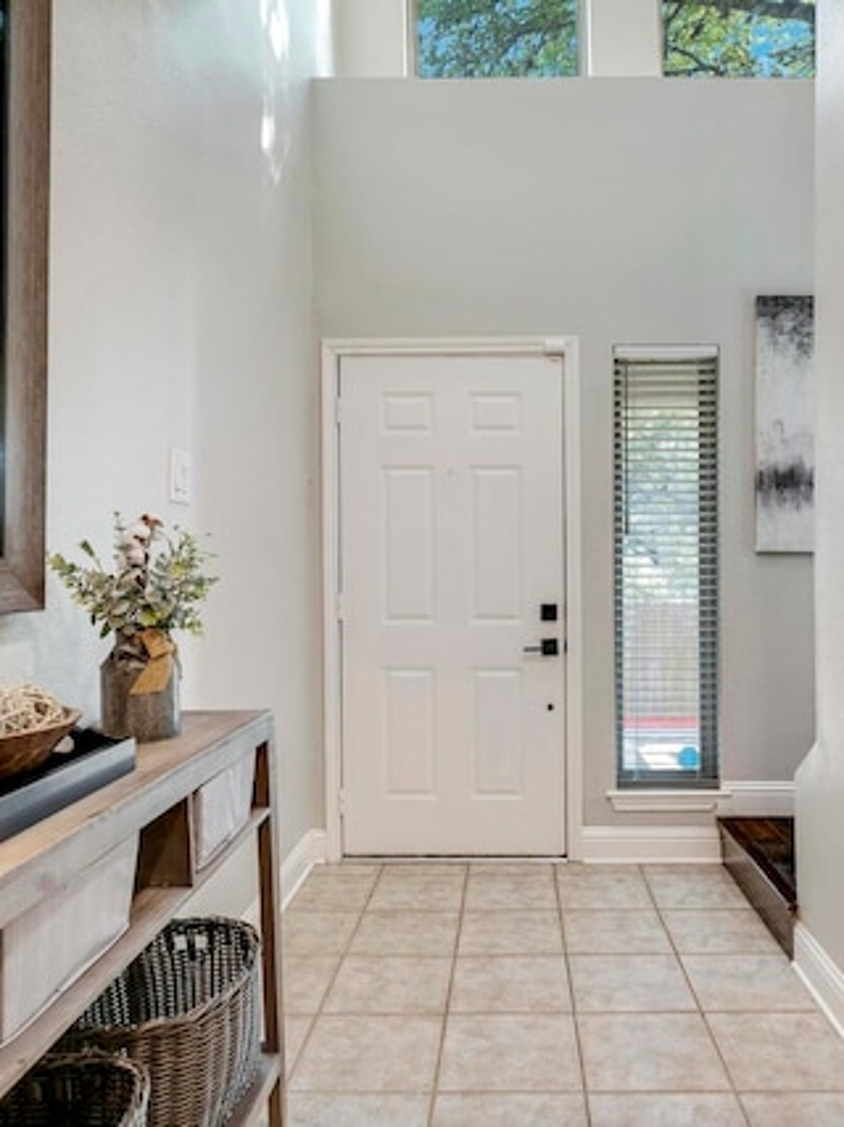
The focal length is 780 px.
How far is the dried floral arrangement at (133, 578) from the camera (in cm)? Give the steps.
Endpoints: (47, 560), (213, 560)
True span: about 28.0 cm
Apparent span = 213 - 47 = 166 px
Depth = focal length * true span / apparent span = 780 * 28.0 / 166 = 131.6 cm
